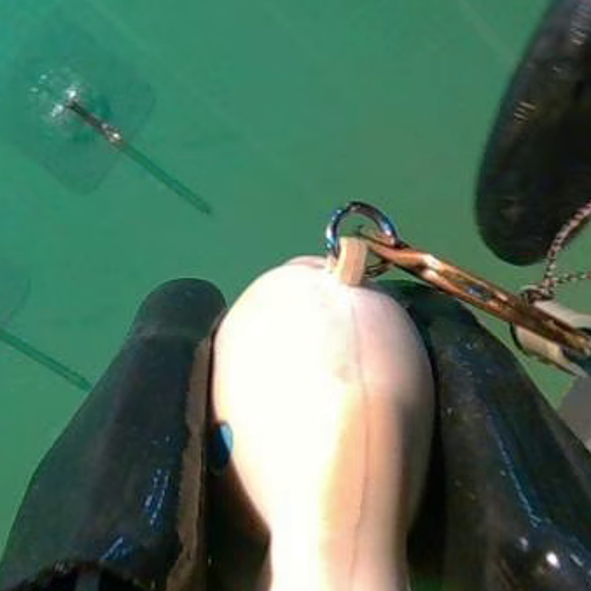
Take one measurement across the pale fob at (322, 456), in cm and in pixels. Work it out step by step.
True size ≈ 1.9 cm
Endpoints: (229, 456), (427, 456)
Size in pixels = 427 - 229 = 198 px
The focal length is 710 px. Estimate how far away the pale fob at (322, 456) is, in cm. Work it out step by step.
Distance = focal length * true size / size in pixels = 710 * 1.9 / 198 = 6.8 cm
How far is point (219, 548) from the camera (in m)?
0.068
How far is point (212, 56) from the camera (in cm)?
31.2
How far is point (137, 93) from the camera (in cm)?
30.1
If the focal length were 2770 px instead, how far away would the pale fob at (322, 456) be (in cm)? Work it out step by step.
Distance = focal length * true size / size in pixels = 2770 * 1.9 / 198 = 26.6 cm
